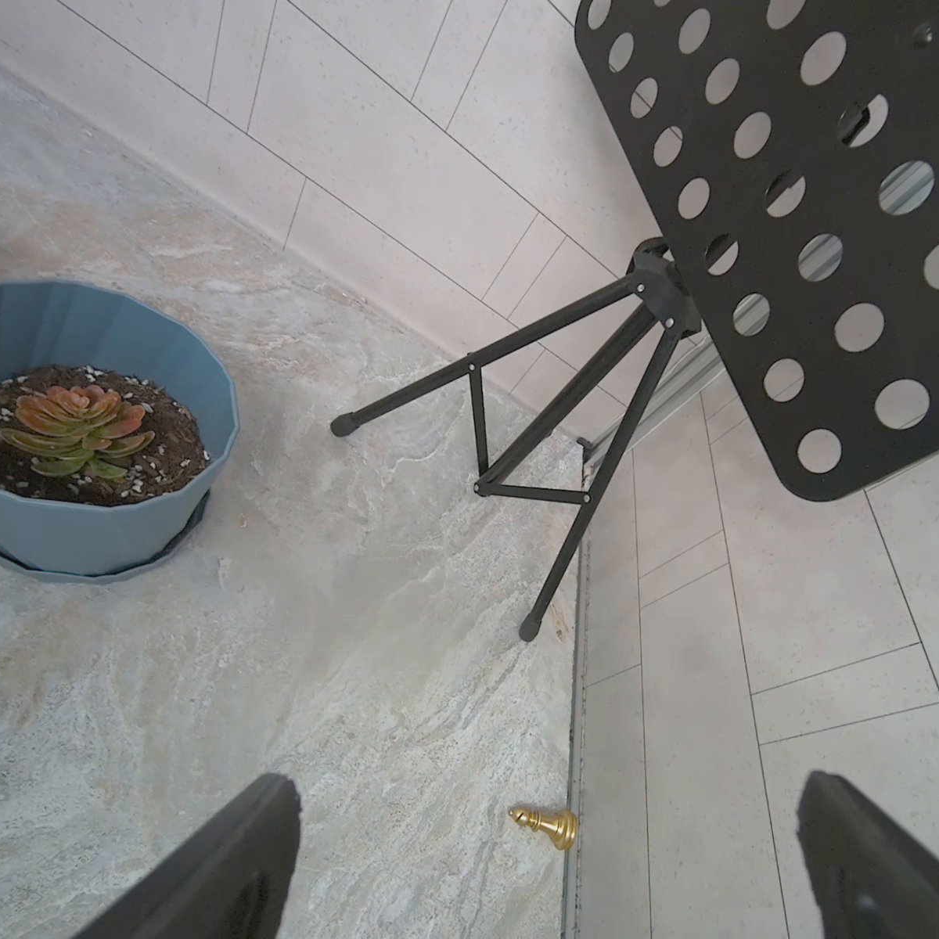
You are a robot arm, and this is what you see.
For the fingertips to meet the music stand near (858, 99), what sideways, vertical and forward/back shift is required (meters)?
0.157 to the right, then 0.138 up, then 0.263 forward
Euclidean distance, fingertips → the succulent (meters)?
0.350
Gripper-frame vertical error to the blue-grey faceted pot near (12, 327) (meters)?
0.037 up
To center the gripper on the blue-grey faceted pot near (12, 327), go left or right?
left
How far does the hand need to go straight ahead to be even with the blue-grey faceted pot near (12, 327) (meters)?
0.240
